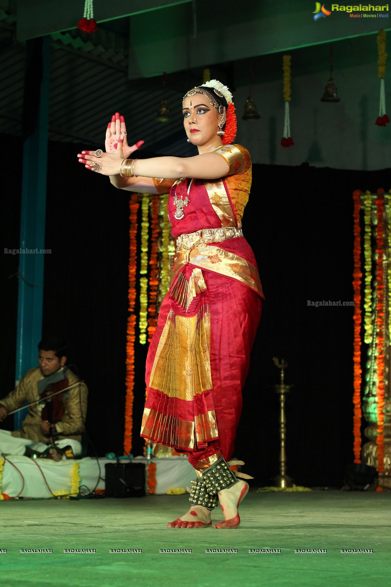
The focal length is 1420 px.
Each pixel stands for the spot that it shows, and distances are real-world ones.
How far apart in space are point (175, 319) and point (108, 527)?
2.88 ft

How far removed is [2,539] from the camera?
11.8 feet

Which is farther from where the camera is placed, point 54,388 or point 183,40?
point 183,40

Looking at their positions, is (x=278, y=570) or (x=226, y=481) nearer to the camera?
(x=278, y=570)

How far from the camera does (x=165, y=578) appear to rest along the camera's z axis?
2603 mm

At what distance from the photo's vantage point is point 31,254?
11.2 metres

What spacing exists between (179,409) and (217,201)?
2.41 feet

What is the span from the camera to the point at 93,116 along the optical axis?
13.8 m

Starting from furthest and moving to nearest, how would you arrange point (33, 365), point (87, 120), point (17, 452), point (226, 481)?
point (87, 120)
point (33, 365)
point (17, 452)
point (226, 481)

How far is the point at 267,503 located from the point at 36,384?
295cm

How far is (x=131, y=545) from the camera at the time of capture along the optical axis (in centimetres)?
344

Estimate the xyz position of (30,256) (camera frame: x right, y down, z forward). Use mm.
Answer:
(-1301, -294, 11179)

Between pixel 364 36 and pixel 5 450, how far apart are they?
5504 mm

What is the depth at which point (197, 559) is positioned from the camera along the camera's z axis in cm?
302

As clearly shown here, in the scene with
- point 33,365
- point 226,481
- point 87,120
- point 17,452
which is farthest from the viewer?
point 87,120

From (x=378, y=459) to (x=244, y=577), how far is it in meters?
8.61

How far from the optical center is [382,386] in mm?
11361

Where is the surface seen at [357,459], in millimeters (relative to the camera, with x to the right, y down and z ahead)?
(1315, 1349, 11500)

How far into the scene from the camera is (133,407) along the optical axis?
11.5 metres

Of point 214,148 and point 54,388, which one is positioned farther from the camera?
point 54,388

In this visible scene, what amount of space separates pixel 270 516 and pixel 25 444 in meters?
4.04

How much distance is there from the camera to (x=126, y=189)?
5407 millimetres

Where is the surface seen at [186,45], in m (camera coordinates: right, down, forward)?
(-0.07, -2.06, 11.83)
